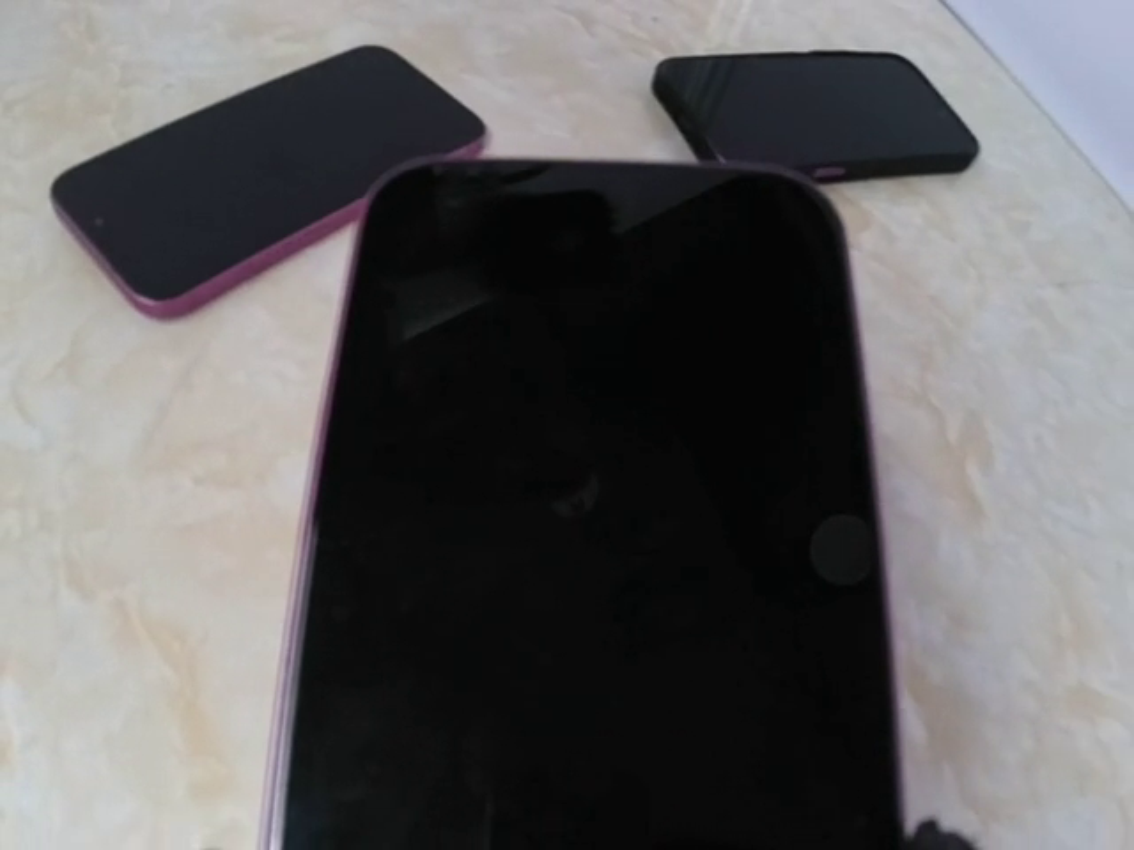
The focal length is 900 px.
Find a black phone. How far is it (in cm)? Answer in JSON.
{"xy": [589, 620], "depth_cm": 9.8}
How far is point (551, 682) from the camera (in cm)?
9.5
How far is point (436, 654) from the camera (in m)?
0.096
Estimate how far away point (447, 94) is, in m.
0.331
